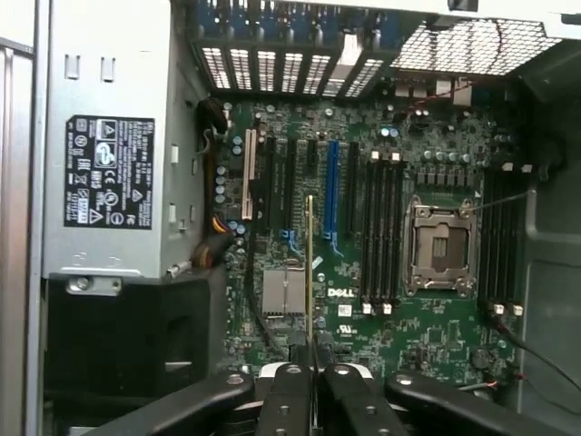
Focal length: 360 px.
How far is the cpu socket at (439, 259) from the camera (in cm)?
36.9
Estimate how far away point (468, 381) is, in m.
0.374
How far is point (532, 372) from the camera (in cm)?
35.6
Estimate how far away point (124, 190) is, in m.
0.206
